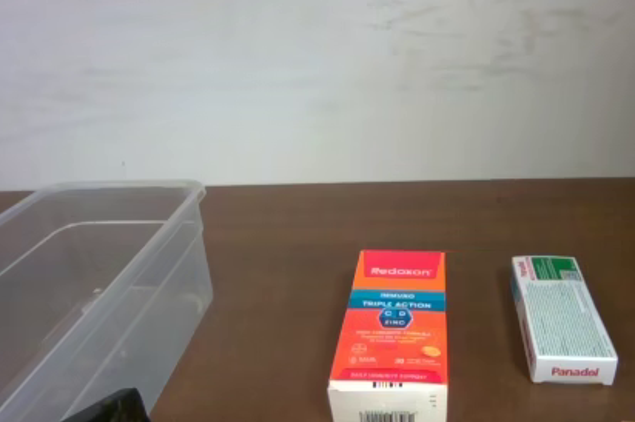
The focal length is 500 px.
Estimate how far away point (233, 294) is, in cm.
43.2
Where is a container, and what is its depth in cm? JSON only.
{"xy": [50, 310], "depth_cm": 39.6}
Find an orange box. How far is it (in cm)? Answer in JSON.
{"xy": [389, 378], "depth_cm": 28.6}
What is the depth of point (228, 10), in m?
0.549
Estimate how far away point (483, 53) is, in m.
0.561
